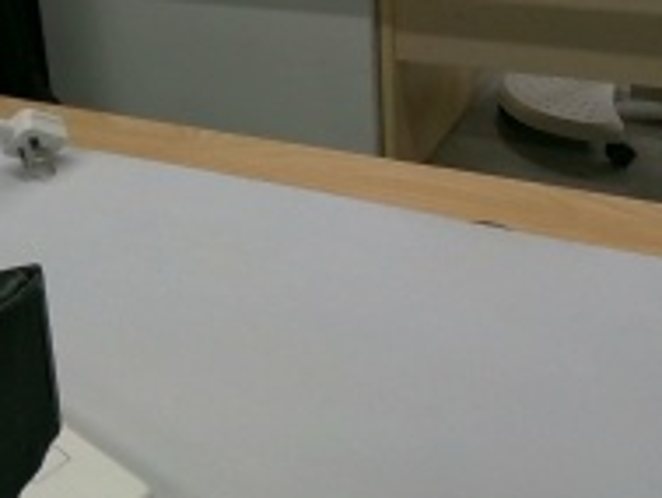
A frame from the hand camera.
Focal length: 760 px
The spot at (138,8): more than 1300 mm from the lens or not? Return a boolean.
True
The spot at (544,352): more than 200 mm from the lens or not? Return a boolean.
True
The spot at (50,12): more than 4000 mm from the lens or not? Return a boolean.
False
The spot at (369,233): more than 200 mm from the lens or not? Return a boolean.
True
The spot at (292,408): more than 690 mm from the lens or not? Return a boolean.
False
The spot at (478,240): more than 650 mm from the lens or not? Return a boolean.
False
